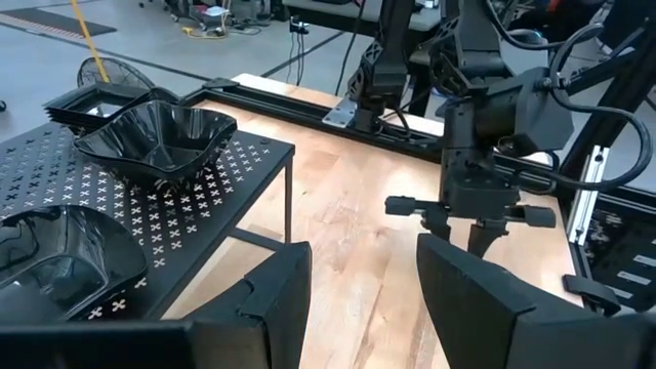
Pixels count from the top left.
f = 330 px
After a quarter turn to the right, which edge would the small glossy black wavy-edged plate at pixel [158, 144] be closer to, the bottom or top? Answer: Top
If a marble started at the small glossy black wavy-edged plate at pixel [158, 144] and rolled straight toward the left edge of the photo, would it cross the photo's centre line? Answer: No
